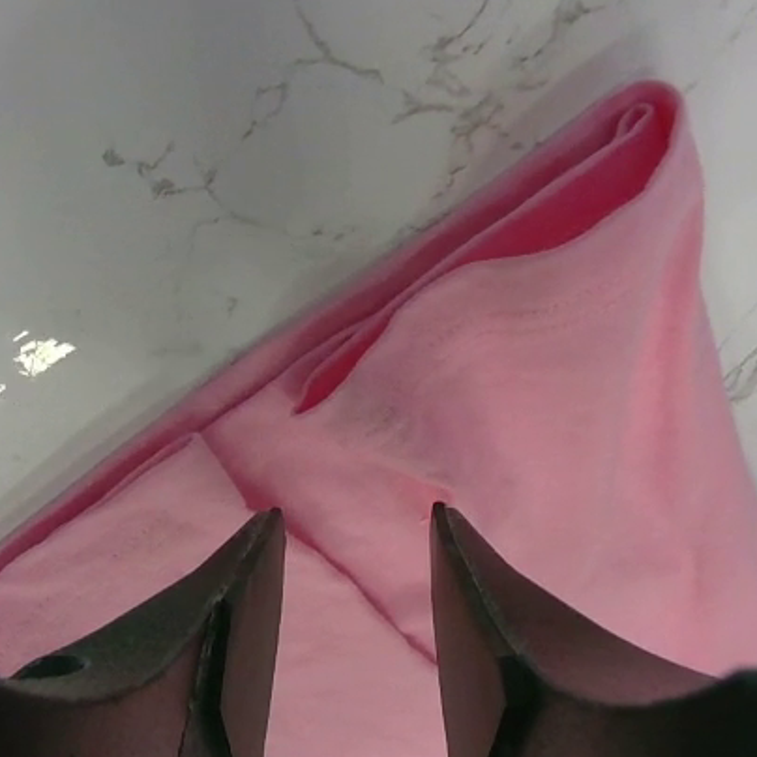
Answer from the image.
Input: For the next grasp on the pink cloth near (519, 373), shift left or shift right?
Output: Right
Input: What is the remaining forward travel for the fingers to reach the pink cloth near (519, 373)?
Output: Approximately 0.046 m
